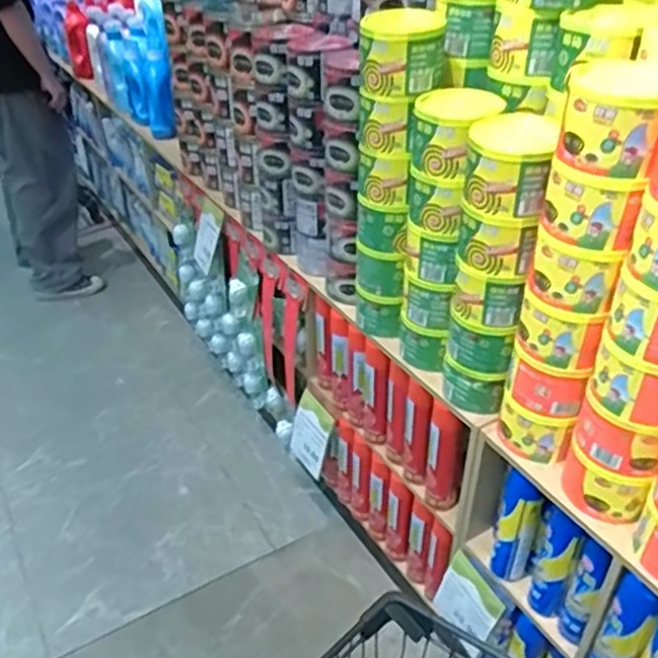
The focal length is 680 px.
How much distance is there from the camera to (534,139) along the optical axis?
38.46 inches

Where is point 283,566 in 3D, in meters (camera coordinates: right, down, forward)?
(-0.136, 0.705, 2.002)

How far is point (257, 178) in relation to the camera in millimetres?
1795

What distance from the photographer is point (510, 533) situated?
127.5 centimetres

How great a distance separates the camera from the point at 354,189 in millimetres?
1379

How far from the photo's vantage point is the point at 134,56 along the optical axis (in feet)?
8.478

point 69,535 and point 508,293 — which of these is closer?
point 508,293

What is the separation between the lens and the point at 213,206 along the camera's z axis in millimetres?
2197

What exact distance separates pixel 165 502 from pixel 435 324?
4.032ft

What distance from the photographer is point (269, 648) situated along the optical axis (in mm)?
1743

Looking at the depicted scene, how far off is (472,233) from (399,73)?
0.301 metres

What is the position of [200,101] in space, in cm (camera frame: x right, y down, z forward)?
(-37.8, -66.6, 199.0)

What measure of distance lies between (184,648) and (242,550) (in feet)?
1.150

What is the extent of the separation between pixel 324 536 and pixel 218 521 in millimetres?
334

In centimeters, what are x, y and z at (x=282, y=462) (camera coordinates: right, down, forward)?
(-16.0, 45.7, 230.4)

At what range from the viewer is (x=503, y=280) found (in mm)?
1079

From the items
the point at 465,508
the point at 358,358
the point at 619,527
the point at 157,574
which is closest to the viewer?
the point at 619,527

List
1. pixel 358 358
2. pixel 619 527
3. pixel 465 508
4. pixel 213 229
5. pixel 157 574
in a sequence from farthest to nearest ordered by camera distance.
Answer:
pixel 213 229
pixel 157 574
pixel 358 358
pixel 465 508
pixel 619 527

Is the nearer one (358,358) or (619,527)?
(619,527)

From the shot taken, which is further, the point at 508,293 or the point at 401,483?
the point at 401,483

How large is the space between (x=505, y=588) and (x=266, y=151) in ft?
3.705

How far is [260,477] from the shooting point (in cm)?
224.0

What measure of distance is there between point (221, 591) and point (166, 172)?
1652mm
